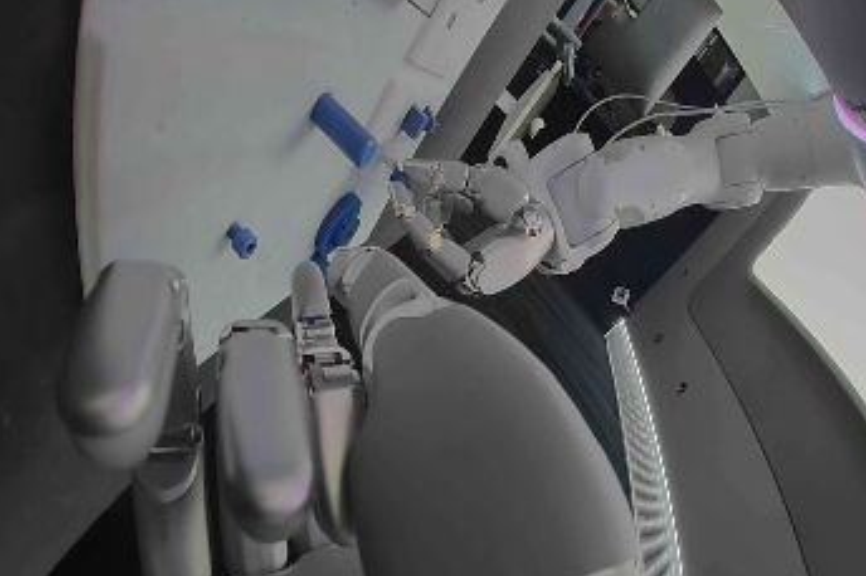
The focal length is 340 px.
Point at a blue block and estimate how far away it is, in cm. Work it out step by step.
Location: (328, 114)
Edge pixels: (317, 104), (372, 159)
Size in pixels = √((372 - 317)² + (159 - 104)²) = 78 px
Actual size ≈ 3.9 cm
Distance = focal length · actual size / size in pixels = 340 · 3.9 / 78 = 17.0 cm
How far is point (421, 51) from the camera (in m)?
0.23
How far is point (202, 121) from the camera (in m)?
0.11
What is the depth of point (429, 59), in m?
0.25
